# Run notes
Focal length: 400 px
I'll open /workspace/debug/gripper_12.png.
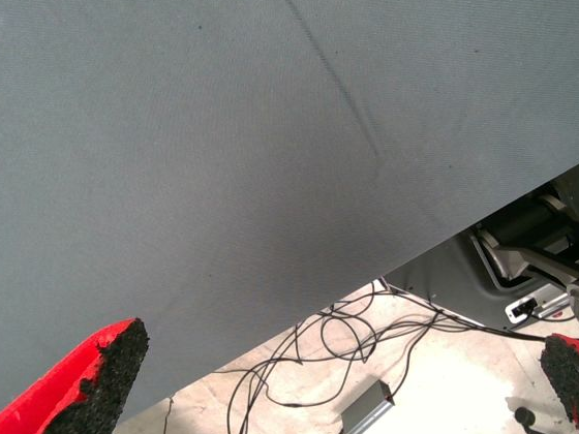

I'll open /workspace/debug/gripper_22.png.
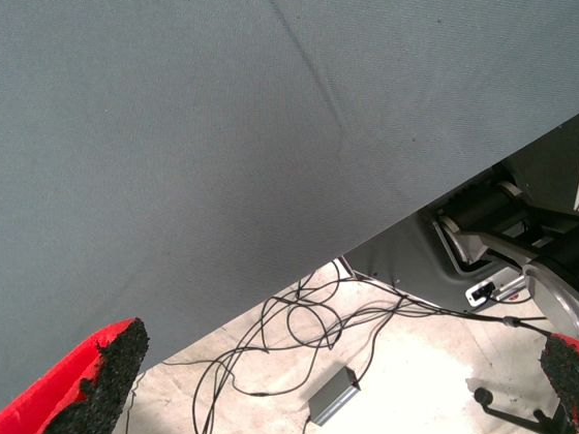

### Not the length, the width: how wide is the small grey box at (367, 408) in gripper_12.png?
Approximately 0.3 feet.

